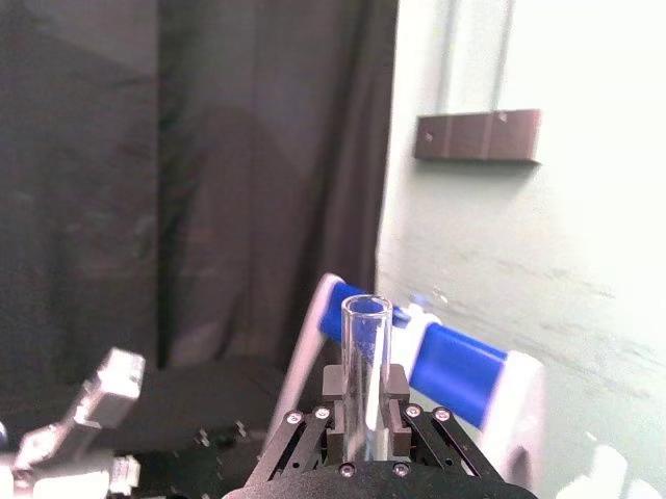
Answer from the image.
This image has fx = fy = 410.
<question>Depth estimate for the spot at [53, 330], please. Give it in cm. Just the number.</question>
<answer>66.7</answer>
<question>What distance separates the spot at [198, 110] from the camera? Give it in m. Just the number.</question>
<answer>0.716</answer>
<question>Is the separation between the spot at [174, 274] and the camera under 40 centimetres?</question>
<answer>no</answer>
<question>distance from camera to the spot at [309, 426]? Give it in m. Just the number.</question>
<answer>0.132</answer>
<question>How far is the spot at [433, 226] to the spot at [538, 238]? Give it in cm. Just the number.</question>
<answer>22.5</answer>
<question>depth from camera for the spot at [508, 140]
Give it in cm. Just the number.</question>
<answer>69.3</answer>
